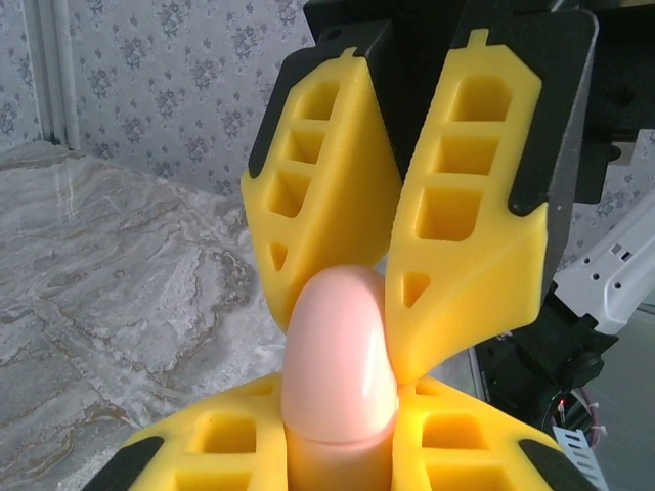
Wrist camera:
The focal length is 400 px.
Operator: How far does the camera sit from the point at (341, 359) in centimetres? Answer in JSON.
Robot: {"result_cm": 5.9}
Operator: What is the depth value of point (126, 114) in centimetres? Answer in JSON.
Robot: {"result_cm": 68.6}
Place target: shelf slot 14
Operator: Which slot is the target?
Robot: The target is shelf slot 14.
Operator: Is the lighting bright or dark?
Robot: The scene is brightly and fairly evenly lit.
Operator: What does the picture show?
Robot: Yellow soft gripper fingers surround a smooth, pale pink rounded object, with a grey marbled surface and floral wallpaper behind.
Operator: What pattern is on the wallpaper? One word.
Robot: Floral
